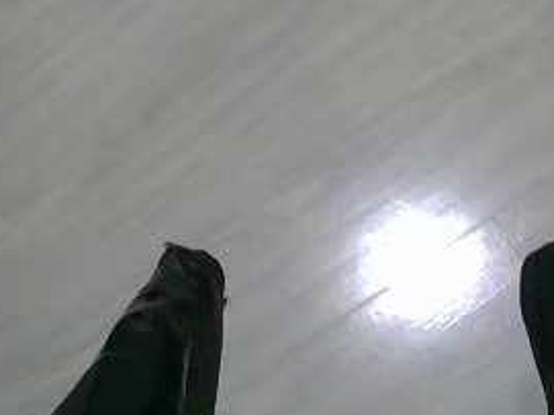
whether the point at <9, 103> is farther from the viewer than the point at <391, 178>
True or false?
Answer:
true
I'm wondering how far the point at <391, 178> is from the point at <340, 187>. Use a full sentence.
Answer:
The point at <340, 187> and the point at <391, 178> are 4.4 cm apart.
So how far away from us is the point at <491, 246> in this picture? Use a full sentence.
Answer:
In camera coordinates, the point at <491, 246> has a depth of 67.4 cm.
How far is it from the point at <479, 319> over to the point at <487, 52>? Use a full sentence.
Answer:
The vector from the point at <479, 319> to the point at <487, 52> has a length of 22.2 cm.
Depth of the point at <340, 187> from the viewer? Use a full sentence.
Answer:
In camera coordinates, the point at <340, 187> has a depth of 71.7 cm.
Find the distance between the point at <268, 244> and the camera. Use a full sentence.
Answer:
Measured from the camera, the point at <268, 244> is 73.2 cm away.
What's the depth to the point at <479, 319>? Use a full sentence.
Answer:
From where the picture was taken, the point at <479, 319> is about 66.9 cm away.
